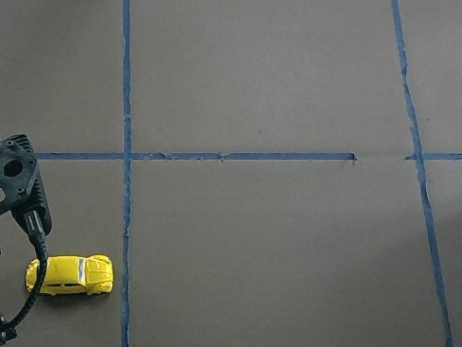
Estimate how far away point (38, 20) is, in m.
0.977
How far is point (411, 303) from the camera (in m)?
0.828
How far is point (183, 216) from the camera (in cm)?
86.8
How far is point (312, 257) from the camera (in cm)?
85.3
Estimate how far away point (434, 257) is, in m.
0.851
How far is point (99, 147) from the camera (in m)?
0.900
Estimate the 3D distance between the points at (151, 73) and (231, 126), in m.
0.139
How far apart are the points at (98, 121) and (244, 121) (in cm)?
20.3
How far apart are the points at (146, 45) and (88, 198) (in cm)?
25.7
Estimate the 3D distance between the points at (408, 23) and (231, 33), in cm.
26.5
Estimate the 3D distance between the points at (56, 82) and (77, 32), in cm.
9.2
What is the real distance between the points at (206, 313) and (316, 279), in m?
0.149
